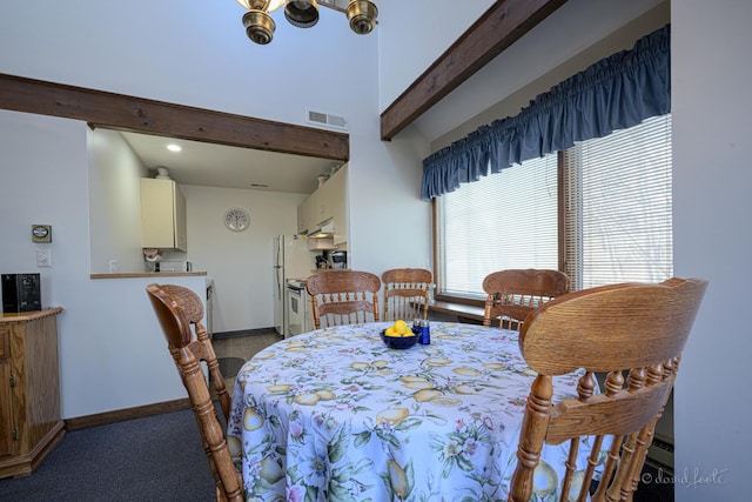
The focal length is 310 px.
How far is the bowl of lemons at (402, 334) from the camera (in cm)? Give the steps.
Opposite edges: (380, 334), (419, 334)
True size ~ 14.8 cm
Apparent size = 419 - 380 = 39 px
Depth = focal length * true size / apparent size = 310 * 14.8 / 39 = 117.6 cm
